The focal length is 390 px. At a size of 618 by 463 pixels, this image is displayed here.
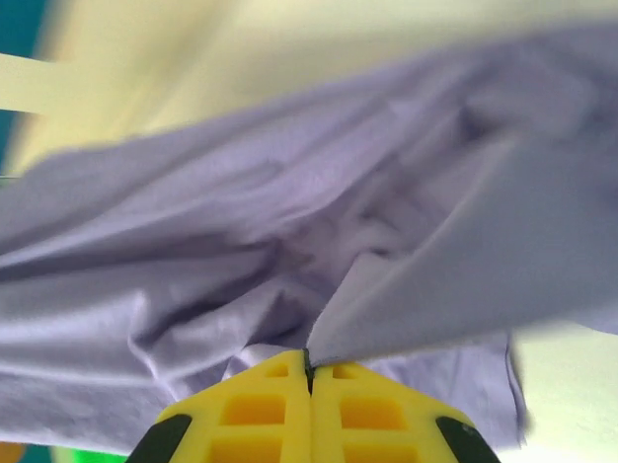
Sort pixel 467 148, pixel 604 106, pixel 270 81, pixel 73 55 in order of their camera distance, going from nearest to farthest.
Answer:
pixel 604 106 → pixel 467 148 → pixel 270 81 → pixel 73 55

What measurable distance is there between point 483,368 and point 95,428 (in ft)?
0.906

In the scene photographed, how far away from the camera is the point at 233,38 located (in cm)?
40.1

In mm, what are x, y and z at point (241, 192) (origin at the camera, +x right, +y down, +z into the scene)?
(-53, -31, 302)

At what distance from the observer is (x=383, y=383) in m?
0.074

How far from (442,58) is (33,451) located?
2.804 feet

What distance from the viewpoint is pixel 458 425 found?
6.0 cm

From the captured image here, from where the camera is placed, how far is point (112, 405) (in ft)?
0.917

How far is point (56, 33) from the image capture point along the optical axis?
41.2 centimetres

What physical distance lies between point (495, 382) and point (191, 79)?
0.443 metres

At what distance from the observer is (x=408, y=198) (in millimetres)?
267

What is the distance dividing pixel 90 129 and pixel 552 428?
68.9 cm

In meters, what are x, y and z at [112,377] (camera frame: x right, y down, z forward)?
(-0.135, 0.100, 0.263)

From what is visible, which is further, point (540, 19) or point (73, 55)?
point (73, 55)

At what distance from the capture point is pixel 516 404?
0.236 metres

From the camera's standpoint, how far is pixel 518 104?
8.63 inches

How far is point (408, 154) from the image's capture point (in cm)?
26.3

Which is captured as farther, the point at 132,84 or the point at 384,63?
the point at 132,84

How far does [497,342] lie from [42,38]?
51.9 centimetres

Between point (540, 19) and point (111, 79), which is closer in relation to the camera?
point (540, 19)

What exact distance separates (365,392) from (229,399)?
0.081 ft

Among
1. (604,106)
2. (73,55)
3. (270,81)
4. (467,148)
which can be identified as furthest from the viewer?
(73,55)

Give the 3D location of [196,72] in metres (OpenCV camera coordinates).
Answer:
(-0.133, -0.188, 0.457)
